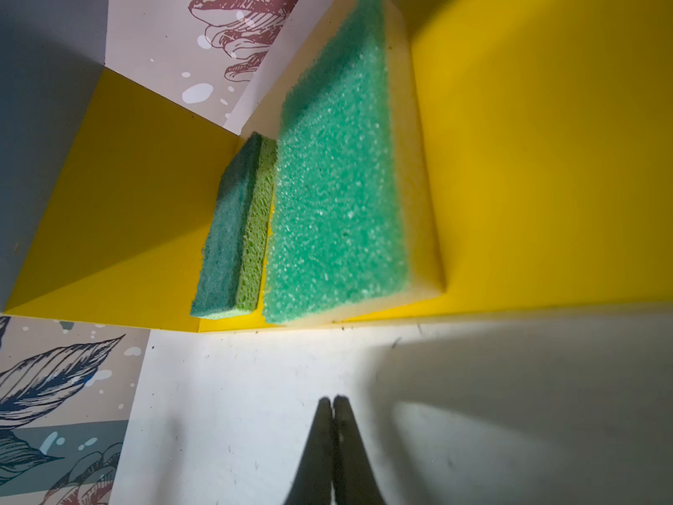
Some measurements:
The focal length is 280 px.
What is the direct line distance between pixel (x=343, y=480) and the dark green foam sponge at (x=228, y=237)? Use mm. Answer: about 151 mm
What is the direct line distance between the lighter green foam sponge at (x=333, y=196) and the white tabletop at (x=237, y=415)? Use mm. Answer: about 153 mm
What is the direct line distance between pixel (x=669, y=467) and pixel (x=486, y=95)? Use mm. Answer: about 86 mm
